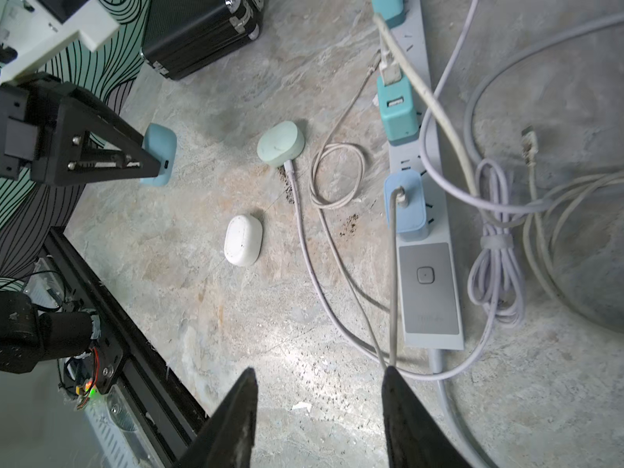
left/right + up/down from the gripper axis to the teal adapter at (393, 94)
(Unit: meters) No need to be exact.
right: 0.06 m, up: 0.08 m
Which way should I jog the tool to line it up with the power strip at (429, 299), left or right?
right
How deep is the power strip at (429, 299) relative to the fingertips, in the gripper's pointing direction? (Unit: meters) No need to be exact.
0.10 m
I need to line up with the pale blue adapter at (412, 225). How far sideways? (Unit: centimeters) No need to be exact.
right: 7 cm
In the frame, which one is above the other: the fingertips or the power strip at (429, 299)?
the power strip at (429, 299)
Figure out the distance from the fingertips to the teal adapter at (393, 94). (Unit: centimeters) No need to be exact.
20 cm
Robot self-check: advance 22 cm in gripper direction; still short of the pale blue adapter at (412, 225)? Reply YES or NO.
NO
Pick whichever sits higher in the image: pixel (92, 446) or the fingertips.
the fingertips
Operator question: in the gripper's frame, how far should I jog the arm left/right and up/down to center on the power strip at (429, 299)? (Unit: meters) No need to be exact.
right: 0.09 m, down: 0.05 m
